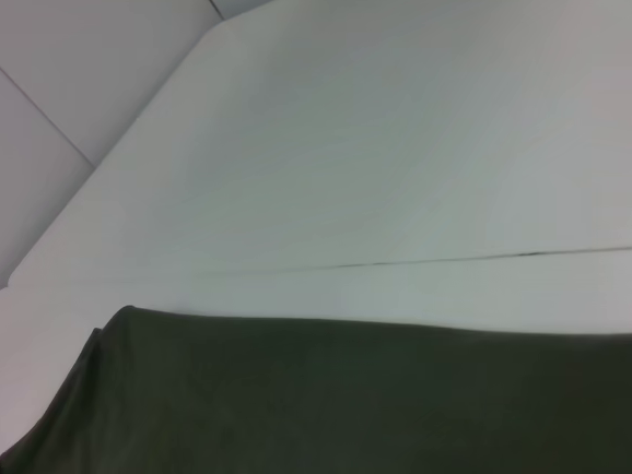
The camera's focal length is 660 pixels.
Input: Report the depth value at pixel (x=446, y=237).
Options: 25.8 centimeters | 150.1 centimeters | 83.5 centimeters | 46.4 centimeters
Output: 46.4 centimeters
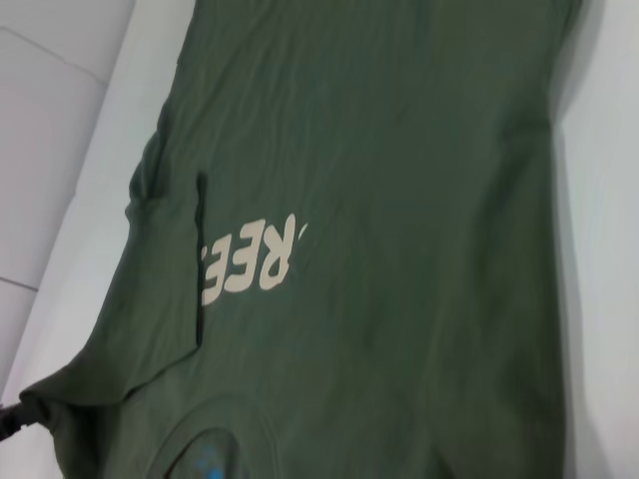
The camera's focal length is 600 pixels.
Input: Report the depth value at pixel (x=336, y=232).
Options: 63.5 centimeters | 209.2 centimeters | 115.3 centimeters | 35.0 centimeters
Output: 35.0 centimeters
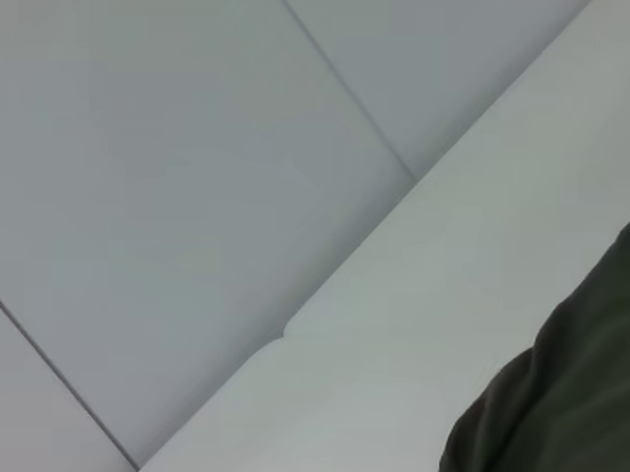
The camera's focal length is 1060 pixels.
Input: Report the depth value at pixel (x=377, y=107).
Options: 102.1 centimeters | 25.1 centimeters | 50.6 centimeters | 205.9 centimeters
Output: 102.1 centimeters
